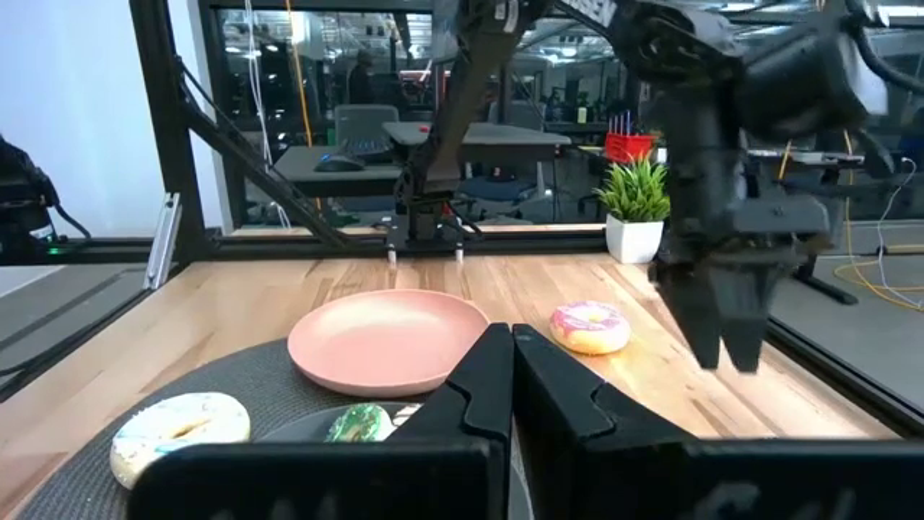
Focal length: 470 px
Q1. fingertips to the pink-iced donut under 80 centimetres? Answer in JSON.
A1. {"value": true}

